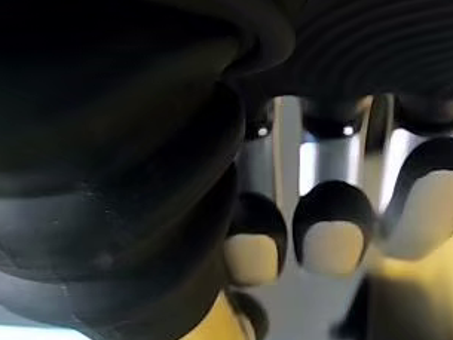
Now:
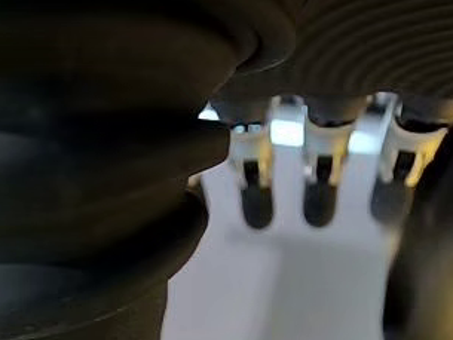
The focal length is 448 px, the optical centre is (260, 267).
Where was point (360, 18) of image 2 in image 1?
on the gripper
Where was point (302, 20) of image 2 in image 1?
on the gripper
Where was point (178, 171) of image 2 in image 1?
on the gripper
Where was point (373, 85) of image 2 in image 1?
on the gripper
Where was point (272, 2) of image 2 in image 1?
on the gripper
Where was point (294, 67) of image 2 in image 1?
on the gripper
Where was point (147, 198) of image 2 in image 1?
on the gripper
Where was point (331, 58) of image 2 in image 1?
on the gripper
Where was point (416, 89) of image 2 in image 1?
on the gripper
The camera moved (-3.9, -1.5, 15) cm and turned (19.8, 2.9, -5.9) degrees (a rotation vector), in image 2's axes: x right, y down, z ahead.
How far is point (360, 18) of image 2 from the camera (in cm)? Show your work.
Same point in image 1: it moves with the camera, so can't triangulate
Depth ≈ 7.2 cm
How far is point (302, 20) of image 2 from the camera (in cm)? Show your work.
Same point in image 1: it moves with the camera, so can't triangulate
Depth ≈ 7.1 cm
